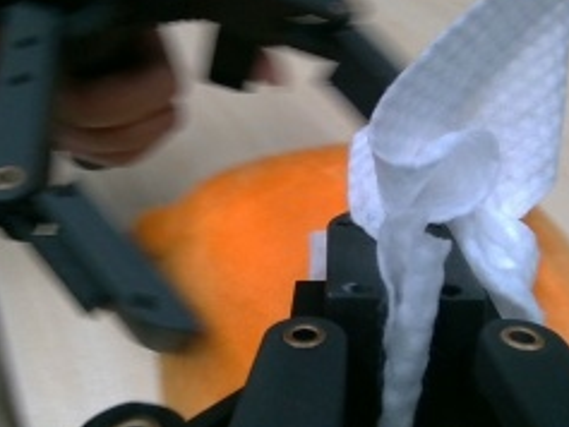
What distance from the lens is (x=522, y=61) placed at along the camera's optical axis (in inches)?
3.48

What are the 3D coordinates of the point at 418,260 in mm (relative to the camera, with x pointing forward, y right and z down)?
(80, 21, 7)

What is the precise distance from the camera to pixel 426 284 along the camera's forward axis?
76 millimetres

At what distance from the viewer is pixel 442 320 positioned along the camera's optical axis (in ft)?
0.246

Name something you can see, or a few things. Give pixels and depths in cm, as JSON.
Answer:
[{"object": "white textured wipe", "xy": [471, 154], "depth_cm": 9.2}]

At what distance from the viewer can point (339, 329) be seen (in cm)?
7.0

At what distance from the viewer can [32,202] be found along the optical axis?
110 millimetres

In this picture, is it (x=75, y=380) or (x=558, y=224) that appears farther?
(x=558, y=224)

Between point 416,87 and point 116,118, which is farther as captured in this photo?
point 116,118

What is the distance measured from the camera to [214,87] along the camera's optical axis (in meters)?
0.328

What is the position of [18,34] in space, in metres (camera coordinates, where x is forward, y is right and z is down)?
(0.123, -0.060, -0.041)

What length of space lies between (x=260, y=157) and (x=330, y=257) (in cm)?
20.2

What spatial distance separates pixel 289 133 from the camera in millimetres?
296

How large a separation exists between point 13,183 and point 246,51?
0.089 metres

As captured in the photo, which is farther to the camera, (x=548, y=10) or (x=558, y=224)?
(x=558, y=224)

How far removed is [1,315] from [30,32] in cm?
15.2

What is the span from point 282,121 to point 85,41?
173 mm

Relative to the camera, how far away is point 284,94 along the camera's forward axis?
320mm
